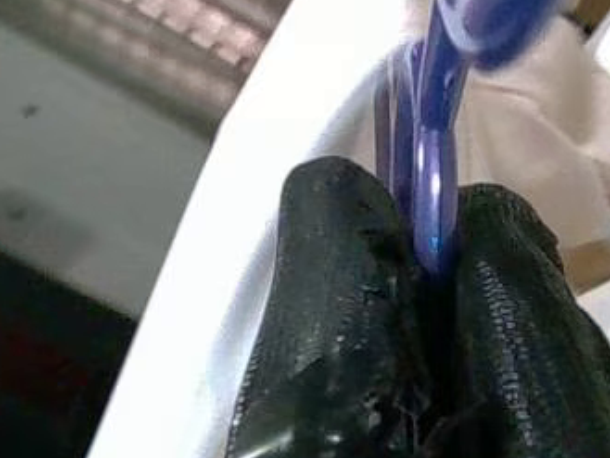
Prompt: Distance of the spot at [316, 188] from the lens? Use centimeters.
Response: 7.9 cm

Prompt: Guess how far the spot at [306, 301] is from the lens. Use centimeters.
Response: 6.7 cm

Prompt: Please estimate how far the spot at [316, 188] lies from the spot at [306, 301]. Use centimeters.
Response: 1.6 cm

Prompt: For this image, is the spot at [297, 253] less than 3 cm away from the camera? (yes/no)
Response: no

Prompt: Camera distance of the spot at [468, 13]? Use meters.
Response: 0.060 m

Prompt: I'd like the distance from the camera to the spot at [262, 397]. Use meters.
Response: 0.062 m

